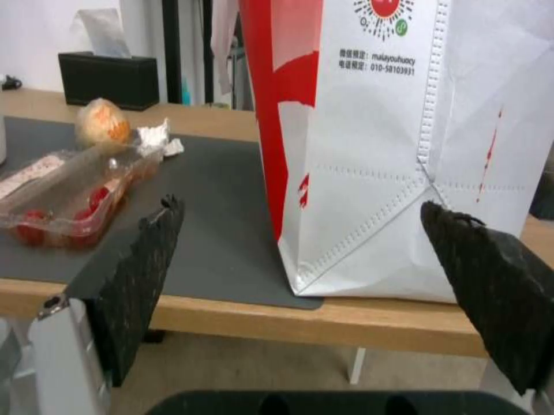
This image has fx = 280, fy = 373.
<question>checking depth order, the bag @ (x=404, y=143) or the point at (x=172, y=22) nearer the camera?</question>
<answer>the bag @ (x=404, y=143)</answer>
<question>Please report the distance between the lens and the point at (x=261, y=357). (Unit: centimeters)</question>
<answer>120.1 centimeters</answer>
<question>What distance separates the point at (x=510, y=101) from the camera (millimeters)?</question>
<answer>212 millimeters</answer>
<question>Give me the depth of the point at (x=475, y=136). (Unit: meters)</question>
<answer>0.218 meters</answer>
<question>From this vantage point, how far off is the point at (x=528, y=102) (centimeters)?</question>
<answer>21.2 centimeters</answer>
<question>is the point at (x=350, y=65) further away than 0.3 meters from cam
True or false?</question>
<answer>false</answer>
